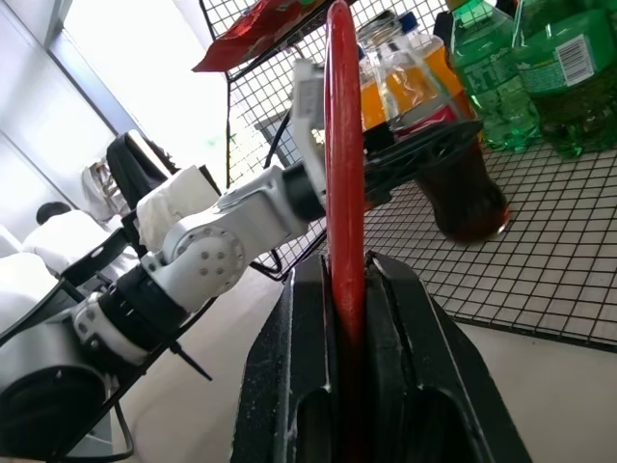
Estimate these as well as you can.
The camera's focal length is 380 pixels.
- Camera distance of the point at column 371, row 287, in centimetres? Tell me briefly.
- 7.5 cm.
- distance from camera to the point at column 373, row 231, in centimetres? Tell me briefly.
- Approximately 40.3 cm.
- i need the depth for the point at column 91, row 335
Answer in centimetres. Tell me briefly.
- Somewhere near 26.1 cm.
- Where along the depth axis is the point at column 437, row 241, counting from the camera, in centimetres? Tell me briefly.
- 33.4 cm, roughly.
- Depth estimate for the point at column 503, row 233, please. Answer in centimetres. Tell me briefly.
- Depth: 29.4 cm.
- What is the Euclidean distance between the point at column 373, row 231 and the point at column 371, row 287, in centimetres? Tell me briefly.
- Around 33.3 cm.
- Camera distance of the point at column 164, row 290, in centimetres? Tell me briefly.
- Approximately 26.0 cm.
